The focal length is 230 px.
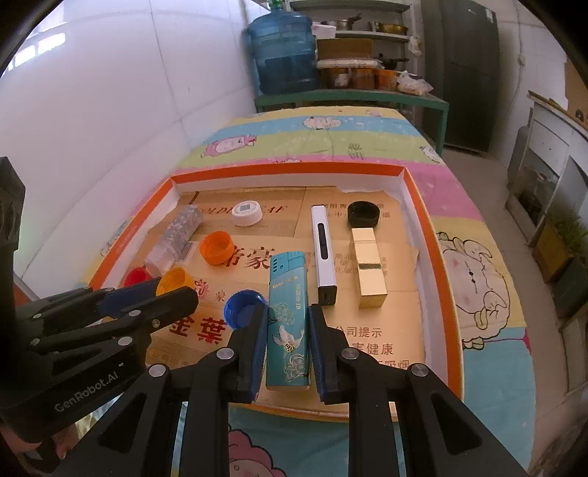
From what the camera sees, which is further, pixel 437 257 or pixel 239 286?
pixel 239 286

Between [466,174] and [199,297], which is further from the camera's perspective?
[466,174]

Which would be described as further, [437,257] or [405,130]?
[405,130]

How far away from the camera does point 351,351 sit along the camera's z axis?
0.08 meters

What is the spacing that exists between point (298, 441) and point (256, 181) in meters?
0.26

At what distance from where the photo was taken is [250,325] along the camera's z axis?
98 millimetres

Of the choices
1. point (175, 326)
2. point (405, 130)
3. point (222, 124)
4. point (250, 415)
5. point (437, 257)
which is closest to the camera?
point (250, 415)

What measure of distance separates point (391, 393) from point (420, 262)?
0.13 m

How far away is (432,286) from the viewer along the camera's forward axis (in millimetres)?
134

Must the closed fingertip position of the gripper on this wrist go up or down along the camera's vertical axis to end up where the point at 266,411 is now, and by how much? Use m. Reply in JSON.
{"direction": "down", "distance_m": 0.042}

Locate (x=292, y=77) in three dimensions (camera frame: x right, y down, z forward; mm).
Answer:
(12, -708, 728)

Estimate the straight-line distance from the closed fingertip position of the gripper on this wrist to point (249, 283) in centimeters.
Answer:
5.6

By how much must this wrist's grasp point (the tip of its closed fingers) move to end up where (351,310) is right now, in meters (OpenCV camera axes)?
(0.041, 0.004, 0.019)

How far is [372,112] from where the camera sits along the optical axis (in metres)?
0.48

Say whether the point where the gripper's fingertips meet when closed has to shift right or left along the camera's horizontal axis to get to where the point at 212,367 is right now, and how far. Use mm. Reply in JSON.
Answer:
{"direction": "left", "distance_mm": 28}

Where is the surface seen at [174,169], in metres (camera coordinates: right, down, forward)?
(-0.229, -0.163, 0.389)

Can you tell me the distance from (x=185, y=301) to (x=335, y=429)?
118mm

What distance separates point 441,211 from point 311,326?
0.20 meters

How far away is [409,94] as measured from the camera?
25.95 inches

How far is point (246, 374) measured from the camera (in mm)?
71

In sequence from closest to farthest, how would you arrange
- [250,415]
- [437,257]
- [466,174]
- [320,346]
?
[320,346] → [250,415] → [437,257] → [466,174]

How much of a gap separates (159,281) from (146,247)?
10.4 cm

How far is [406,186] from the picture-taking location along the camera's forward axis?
0.20 metres

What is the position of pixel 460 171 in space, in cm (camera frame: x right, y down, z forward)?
(121.1, -56.9, 119.6)

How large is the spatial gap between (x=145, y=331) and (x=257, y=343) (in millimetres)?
56

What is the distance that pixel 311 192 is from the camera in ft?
0.80

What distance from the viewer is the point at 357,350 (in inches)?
3.15
